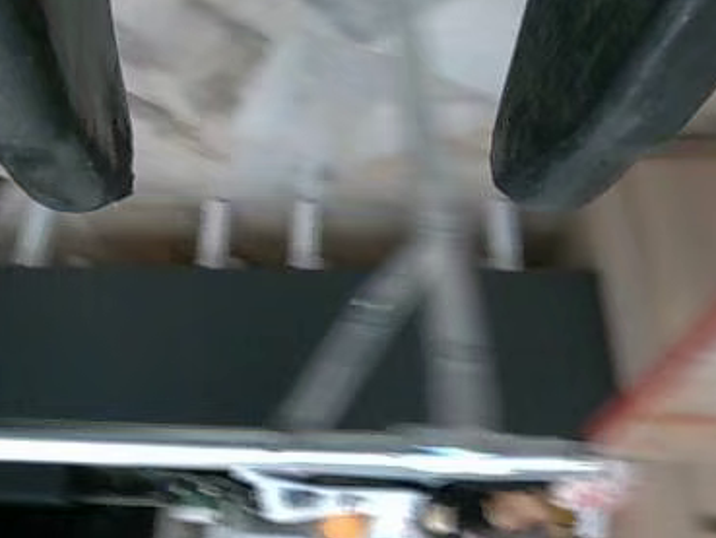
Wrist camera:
(1) Is pixel (412, 88) less than 32 centimeters out from the lens? Return a boolean.
Solution: False
(2) Compute the depth of pixel (553, 486) in camera coordinates.
Solution: 131.0 centimeters.
(3) pixel (715, 342) further from lens than pixel (567, 169)
Return a boolean.
Solution: True
(4) What's farther from the viewpoint: pixel (670, 53) or pixel (532, 63)?
Solution: Probably pixel (532, 63).
